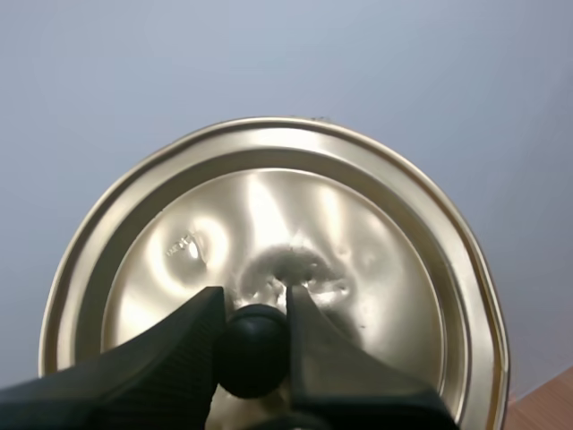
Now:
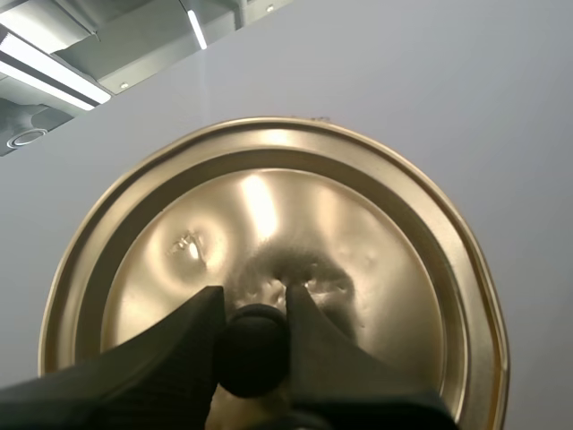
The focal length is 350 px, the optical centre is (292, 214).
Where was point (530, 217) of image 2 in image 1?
[474, 128]
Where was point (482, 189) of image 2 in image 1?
[428, 95]
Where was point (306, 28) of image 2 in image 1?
out of view
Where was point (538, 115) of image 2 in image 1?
[493, 12]
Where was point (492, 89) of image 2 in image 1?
out of view
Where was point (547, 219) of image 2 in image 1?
[490, 131]
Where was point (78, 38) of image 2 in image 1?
out of view
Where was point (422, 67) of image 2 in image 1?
out of view
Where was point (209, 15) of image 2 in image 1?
out of view
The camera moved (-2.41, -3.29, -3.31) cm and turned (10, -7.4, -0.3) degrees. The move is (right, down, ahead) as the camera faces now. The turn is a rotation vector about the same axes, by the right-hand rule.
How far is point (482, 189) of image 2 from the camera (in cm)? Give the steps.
In image 1: (428, 95)
Lens distortion: small
Without the rotation = (428, 95) rotated by (-10, 7.4, 0.3) degrees = (476, 156)
Shift in y = 156 − 189 = -33 px
Pixels from centre = 156 − 214 = -58 px
Depth = (focal length × move down − pixels from centre × move ahead) / shift = (350 × (-3.29) − (-58) × (-3.31)) / (-33) = (-1151.5 − 191.98) / (-33) = -1343.48 / (-33) = 40.7 cm
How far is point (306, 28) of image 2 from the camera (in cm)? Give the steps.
In image 1: out of view, so can't triangulate
Estimated depth ≈ 40.1 cm
